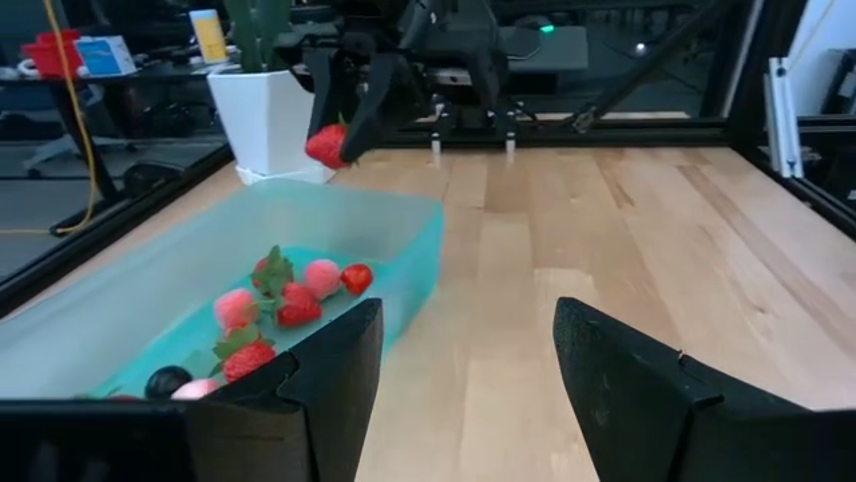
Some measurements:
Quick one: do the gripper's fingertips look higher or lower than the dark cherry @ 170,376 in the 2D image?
The gripper's fingertips are higher in the 2D image.
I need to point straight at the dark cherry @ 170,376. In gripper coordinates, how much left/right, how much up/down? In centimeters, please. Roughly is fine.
It's 17 centimeters left and 11 centimeters down.
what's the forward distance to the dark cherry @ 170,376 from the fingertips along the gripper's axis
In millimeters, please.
122 millimeters from the fingertips.
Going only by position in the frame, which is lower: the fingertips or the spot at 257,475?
The spot at 257,475 is lower in the frame.
